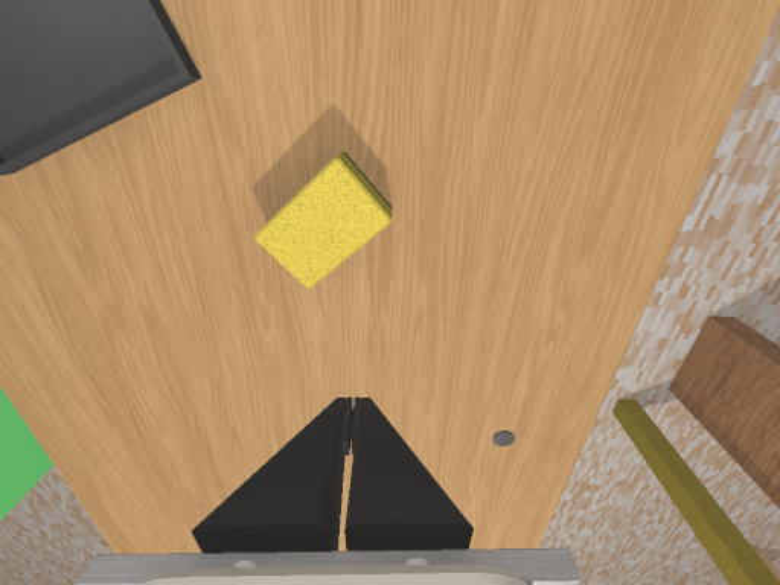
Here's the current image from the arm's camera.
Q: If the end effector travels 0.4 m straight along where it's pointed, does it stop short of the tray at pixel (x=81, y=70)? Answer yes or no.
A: No.
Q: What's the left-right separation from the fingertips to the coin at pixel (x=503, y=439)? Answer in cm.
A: Best guess: 15.1 cm to the right.
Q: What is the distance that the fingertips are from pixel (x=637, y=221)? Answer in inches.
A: About 11.3 in from pixel (x=637, y=221).
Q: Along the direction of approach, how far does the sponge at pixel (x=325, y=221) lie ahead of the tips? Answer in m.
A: The sponge at pixel (x=325, y=221): 0.165 m.
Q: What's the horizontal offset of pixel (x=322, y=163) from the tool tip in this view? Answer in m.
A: Roughly 0.037 m to the left for pixel (x=322, y=163).
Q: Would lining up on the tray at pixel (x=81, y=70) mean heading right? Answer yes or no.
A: No.
